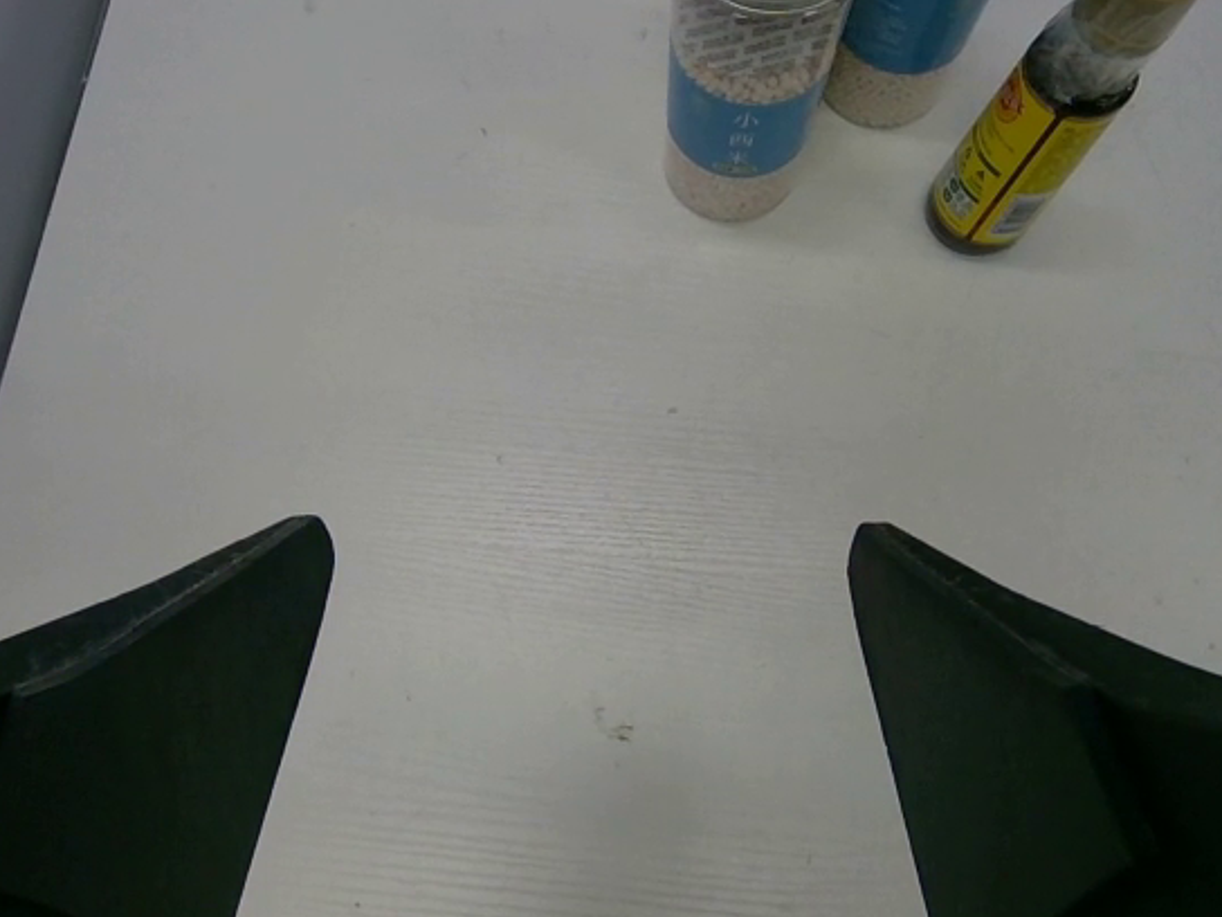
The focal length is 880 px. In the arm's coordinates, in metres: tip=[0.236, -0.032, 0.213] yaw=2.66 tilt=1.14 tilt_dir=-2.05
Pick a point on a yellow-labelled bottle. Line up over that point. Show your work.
Yellow-labelled bottle: pixel (1059, 97)
Spot straight below the gripper: (615, 614)
Gap right in the image ≈ 0.143 m
Gap up in the image ≈ 0.155 m
Image right, in the arm's axes = (cos(yaw), sin(yaw)) = (cos(2.66), sin(2.66)) = (-0.886, 0.463)
Image up, in the arm's axes = (-sin(yaw), cos(yaw)) = (-0.463, -0.886)
Move = gap right × image right + gap up × image up = 0.143 × (-0.886, 0.463) + 0.155 × (-0.463, -0.886) = (-0.198, -0.071) m
New position = tip + move = (0.236, -0.032) + (-0.198, -0.071) = (0.038, -0.103) m
Distance to move = √((-0.198)² + (-0.071)²) = 0.210 m
Lined up before the move (within 0.02 m)? 0.210 ≥ 0.02, so no
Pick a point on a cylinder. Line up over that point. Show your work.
Cylinder: pixel (755, 52)
Spot straight below the gripper: (615, 614)
Gap right in the image ≈ 0.045 m
Gap up in the image ≈ 0.162 m
Image right, in the arm's axes = (cos(yaw), sin(yaw)) = (cos(2.66), sin(2.66)) = (-0.886, 0.463)
Image up, in the arm's axes = (-sin(yaw), cos(yaw)) = (-0.463, -0.886)
Move = gap right × image right + gap up × image up = 0.045 × (-0.886, 0.463) + 0.162 × (-0.463, -0.886) = (-0.115, -0.123) m
New position = tip + move = (0.236, -0.032) + (-0.115, -0.123) = (0.121, -0.155) m
Distance to move = √((-0.115)² + (-0.123)²) = 0.168 m
Lined up before the move (within 0.02 m)? 0.168 ≥ 0.02, so no
